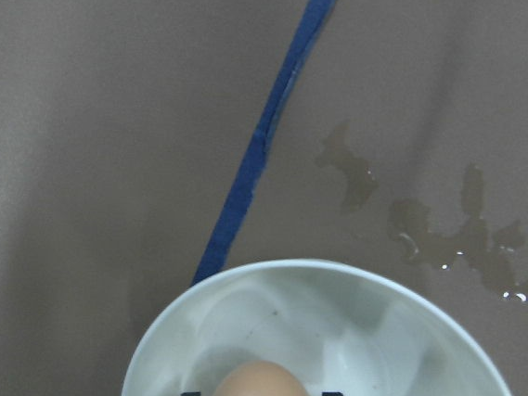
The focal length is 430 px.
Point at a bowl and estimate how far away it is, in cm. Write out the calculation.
Pixel: (352, 332)
Edges: (146, 332), (466, 332)
Size in pixels = 466 - 146 = 320 px
Real size ≈ 11.5 cm
Distance from the camera = focal length · real size / size in pixels = 430 · 11.5 / 320 = 15.5 cm
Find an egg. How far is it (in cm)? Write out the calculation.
Pixel: (259, 381)
Edges: (221, 382), (300, 382)
Size in pixels = 300 - 221 = 79 px
Real size ≈ 3.1 cm
Distance from the camera = focal length · real size / size in pixels = 430 · 3.1 / 79 = 16.9 cm
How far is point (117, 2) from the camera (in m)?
0.180
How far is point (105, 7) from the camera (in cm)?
18.1
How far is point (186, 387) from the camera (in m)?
0.179
